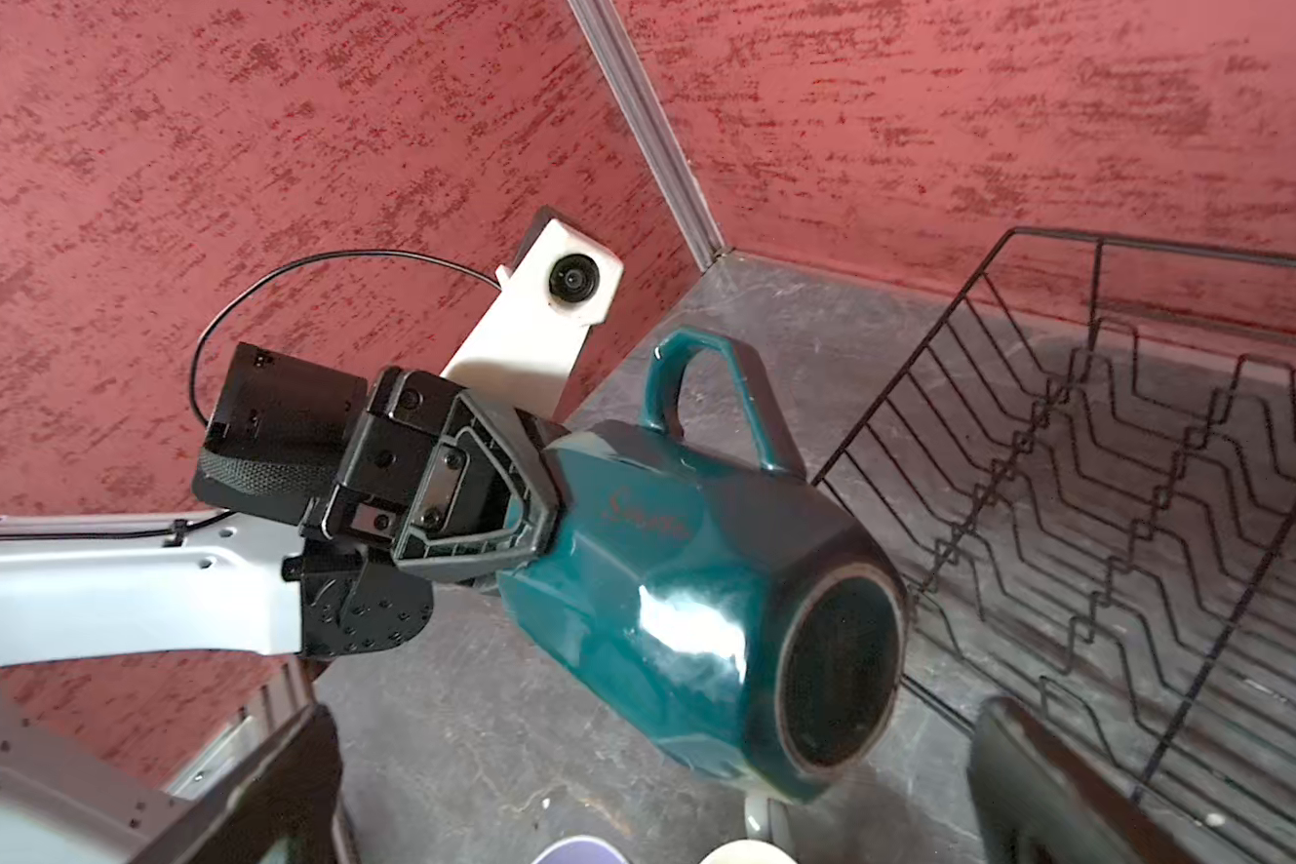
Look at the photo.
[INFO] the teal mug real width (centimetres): 7.6
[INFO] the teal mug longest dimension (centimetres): 11.7
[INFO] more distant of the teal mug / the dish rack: dish rack
